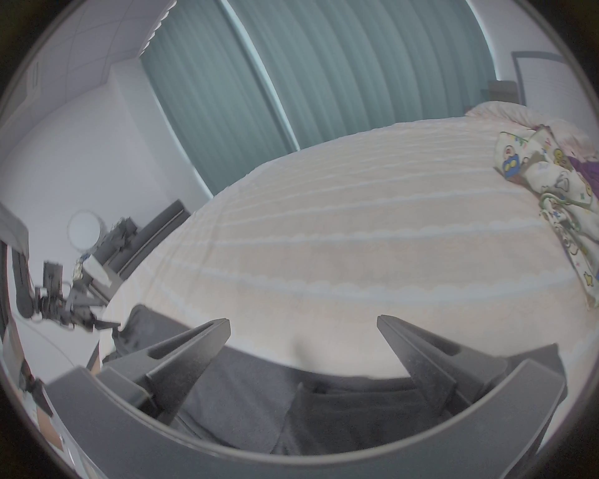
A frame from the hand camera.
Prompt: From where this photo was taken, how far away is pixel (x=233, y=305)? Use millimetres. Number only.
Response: 186

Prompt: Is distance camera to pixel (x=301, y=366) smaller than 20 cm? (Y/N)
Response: Y

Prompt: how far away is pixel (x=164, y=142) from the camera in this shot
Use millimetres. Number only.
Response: 1540

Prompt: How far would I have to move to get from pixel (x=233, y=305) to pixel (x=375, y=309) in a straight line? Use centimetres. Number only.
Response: 16.2

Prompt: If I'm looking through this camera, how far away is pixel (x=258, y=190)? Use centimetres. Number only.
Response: 58.2

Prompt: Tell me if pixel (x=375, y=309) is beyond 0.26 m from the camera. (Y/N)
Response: N

